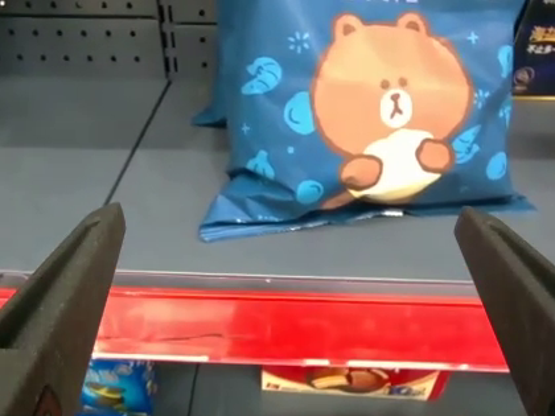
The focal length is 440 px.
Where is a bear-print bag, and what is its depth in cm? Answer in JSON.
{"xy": [362, 94], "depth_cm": 19.9}
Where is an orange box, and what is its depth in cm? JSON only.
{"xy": [418, 384], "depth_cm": 54.7}
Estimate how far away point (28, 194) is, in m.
0.267
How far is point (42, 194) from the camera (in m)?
0.267
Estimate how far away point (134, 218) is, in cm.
24.8
